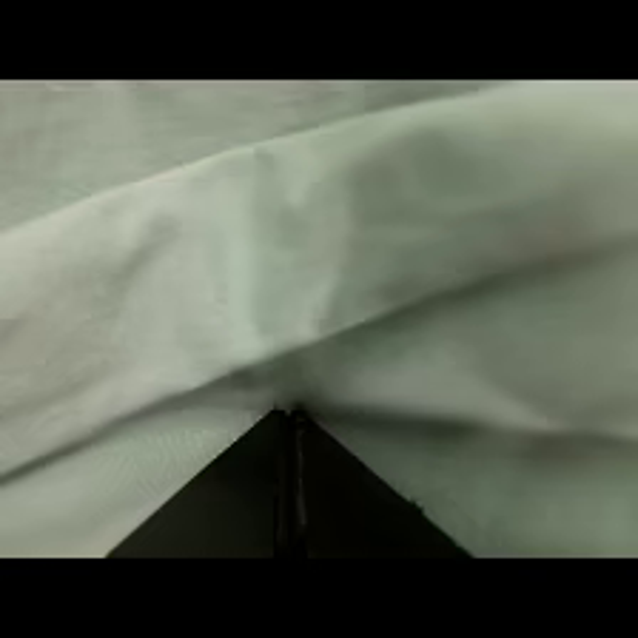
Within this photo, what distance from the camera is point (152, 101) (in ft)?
0.423

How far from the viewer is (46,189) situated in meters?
0.132

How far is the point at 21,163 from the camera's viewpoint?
13.0 centimetres

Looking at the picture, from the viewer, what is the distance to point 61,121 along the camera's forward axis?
0.129 meters

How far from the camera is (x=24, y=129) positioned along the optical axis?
12.8 centimetres

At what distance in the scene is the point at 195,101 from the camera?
12.9cm

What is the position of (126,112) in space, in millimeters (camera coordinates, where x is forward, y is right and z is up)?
(129, -32, 41)

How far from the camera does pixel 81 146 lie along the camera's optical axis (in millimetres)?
130

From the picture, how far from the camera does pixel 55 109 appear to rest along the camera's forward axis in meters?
0.128

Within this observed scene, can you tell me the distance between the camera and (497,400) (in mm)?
139
